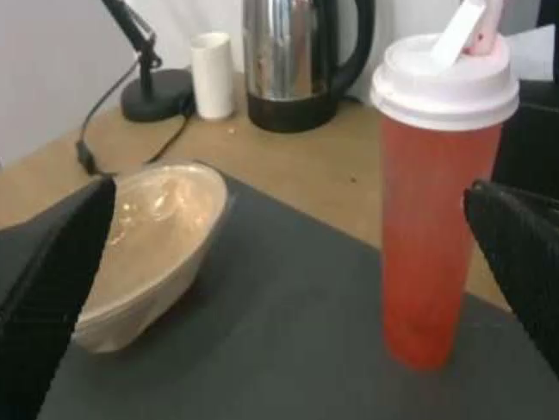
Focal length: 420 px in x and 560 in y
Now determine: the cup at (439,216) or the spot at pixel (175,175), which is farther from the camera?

The spot at pixel (175,175).

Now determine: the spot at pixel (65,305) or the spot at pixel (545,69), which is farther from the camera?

The spot at pixel (545,69).

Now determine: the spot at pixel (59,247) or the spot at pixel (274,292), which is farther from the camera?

The spot at pixel (274,292).

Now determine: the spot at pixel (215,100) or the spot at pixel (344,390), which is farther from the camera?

The spot at pixel (215,100).

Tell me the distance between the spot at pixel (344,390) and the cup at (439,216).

13.4 centimeters.

